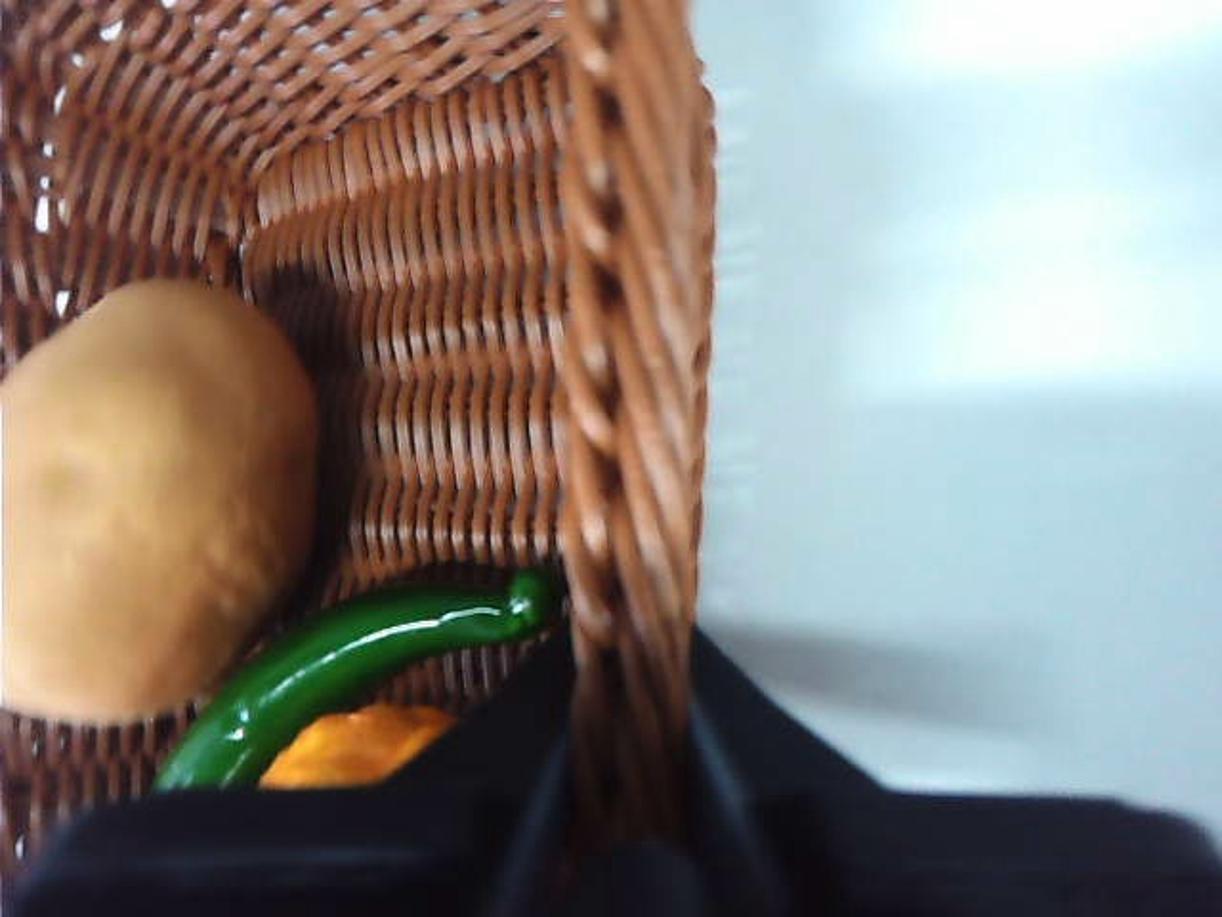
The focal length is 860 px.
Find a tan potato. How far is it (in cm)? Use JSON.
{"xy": [144, 499], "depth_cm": 15.8}
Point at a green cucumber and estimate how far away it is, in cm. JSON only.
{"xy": [344, 658], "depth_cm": 16.2}
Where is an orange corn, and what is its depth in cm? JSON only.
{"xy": [352, 747], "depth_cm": 15.2}
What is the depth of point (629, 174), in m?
0.098
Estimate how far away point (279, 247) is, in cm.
21.6
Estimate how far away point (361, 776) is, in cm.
14.7
